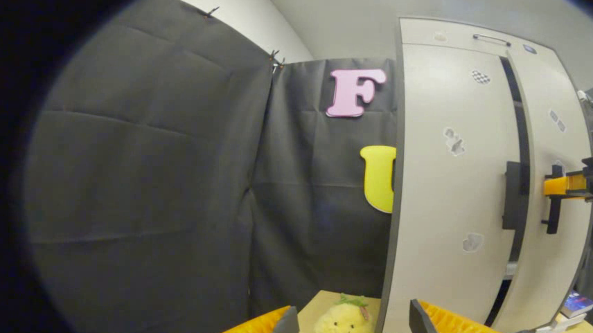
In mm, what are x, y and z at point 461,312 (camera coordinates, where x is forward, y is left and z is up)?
(272, -335, -352)

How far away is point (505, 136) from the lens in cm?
29.1

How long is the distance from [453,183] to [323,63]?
1037 millimetres

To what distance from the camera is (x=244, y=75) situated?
1.03 metres

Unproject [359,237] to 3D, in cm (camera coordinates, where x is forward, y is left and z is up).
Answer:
(85.5, -25.9, -33.9)

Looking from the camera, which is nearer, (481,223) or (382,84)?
(481,223)

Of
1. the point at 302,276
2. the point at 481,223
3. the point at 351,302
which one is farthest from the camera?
the point at 302,276

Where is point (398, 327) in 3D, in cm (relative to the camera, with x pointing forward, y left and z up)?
(33.4, -20.8, -41.0)

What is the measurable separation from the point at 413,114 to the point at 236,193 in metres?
0.77

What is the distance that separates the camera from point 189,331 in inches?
20.78

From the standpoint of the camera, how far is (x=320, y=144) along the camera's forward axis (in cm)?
100.6

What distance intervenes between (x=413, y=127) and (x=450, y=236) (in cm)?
25.9

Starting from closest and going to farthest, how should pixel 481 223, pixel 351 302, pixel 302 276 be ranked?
pixel 481 223 → pixel 351 302 → pixel 302 276

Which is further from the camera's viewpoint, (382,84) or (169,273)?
(382,84)

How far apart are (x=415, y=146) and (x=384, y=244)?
60.8 centimetres

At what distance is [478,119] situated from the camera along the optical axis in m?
0.33

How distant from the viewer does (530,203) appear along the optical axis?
226mm

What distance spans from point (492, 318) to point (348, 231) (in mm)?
684

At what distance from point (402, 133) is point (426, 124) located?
0.06m

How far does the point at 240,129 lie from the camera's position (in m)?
0.99

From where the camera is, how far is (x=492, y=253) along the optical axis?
10.58 inches

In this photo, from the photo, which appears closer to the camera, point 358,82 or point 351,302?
point 351,302

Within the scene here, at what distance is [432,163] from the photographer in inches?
14.28
